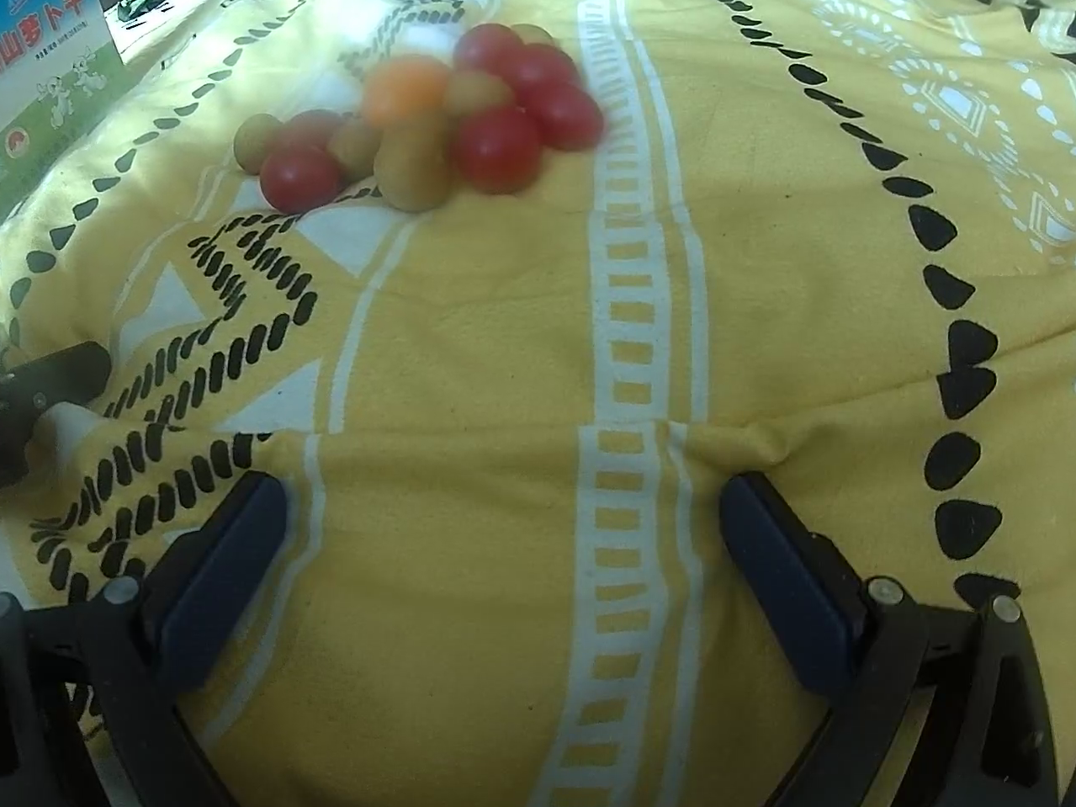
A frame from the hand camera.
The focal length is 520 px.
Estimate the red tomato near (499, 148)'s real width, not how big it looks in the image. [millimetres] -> 27 mm
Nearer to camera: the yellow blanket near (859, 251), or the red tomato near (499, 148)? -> The nearer one is the yellow blanket.
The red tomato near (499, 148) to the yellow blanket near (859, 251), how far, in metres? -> About 0.107 m apart.
